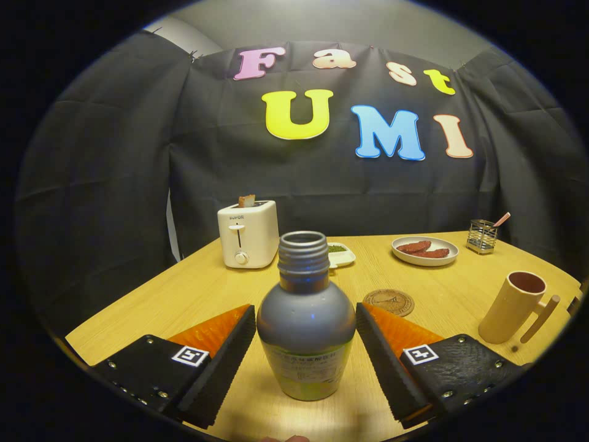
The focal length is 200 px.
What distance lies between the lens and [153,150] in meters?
0.675

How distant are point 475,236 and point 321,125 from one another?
765 millimetres

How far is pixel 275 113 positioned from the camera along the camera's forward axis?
0.746 metres

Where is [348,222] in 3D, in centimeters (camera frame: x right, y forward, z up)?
(22.1, 79.9, -0.6)

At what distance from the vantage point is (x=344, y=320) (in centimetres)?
10.2

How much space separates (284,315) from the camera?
10.0 cm

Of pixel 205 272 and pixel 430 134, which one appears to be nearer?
pixel 205 272

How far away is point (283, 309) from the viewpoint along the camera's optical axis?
0.102 m

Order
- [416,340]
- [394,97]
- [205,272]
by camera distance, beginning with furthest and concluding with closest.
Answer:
1. [394,97]
2. [205,272]
3. [416,340]

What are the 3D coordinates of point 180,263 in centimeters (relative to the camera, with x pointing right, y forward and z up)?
(-34.8, 52.5, -14.2)

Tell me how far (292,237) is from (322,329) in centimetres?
6.3

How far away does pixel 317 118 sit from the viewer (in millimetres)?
749

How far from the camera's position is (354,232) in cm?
80.3

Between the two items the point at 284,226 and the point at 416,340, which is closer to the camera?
the point at 416,340

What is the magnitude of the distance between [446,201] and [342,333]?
0.966 meters

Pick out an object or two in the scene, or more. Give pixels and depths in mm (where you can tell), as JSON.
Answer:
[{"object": "bottle", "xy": [305, 318], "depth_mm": 96}, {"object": "toaster", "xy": [248, 234], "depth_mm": 444}, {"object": "round coaster", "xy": [389, 302], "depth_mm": 298}, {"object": "worktop", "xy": [202, 288], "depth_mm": 387}, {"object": "handled cup", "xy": [515, 306]}]

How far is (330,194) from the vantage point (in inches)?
31.02
